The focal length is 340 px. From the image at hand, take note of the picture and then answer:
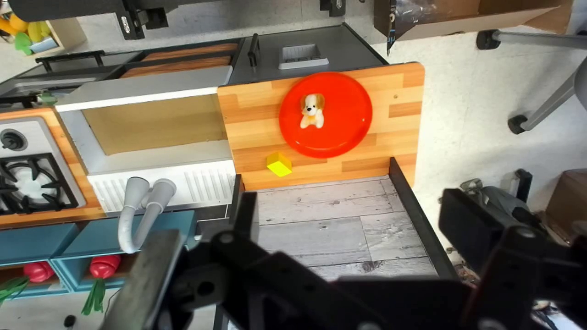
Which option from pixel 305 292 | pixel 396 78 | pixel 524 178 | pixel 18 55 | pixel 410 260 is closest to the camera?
pixel 305 292

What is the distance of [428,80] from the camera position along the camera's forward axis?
122.9cm

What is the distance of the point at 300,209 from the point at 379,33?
0.723m

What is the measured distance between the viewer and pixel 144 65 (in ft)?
3.070

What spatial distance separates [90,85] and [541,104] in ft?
4.937

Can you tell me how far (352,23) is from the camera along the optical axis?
1099mm

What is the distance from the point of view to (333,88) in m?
0.626

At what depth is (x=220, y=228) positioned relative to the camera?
0.822 metres

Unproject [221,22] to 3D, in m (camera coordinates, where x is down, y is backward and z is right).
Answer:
(-0.467, -1.094, -0.234)

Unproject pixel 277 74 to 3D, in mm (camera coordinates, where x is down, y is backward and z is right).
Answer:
(-181, -664, -33)

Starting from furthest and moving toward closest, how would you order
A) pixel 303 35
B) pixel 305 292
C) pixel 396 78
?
pixel 303 35, pixel 396 78, pixel 305 292

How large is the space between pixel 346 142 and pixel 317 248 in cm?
21.6

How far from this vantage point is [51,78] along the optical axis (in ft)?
3.059

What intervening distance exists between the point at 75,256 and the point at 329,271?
51.3 cm

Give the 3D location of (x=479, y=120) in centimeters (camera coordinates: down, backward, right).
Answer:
(-17.9, -132.0, 73.0)

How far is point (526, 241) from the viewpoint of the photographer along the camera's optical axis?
0.113m

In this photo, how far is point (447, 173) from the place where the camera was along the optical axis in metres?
1.456

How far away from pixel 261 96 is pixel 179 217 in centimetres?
38.1

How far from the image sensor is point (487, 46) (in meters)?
1.134

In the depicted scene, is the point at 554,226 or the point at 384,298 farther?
the point at 554,226

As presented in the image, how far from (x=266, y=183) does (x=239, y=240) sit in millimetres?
649

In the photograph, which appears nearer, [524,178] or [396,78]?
[396,78]

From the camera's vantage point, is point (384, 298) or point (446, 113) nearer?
point (384, 298)
